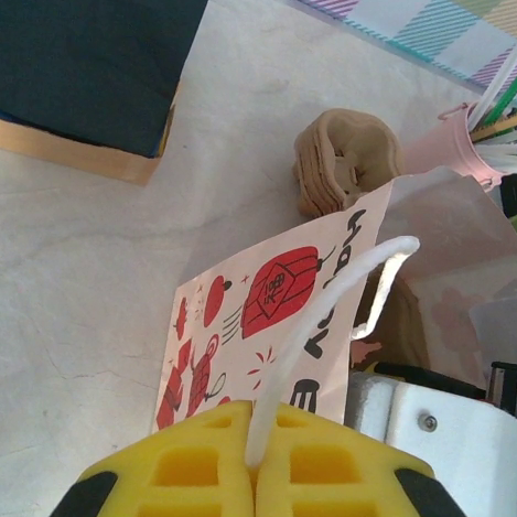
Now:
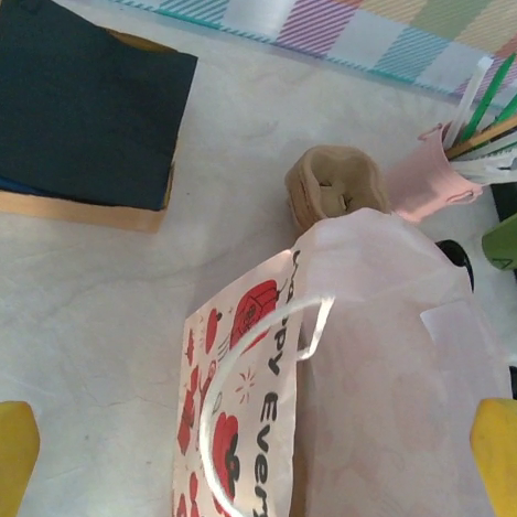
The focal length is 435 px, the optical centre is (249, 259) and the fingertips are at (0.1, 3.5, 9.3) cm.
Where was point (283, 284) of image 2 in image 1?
[329, 251]
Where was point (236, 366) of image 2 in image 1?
[251, 344]
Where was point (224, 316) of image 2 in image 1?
[234, 286]
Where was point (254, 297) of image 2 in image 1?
[283, 264]
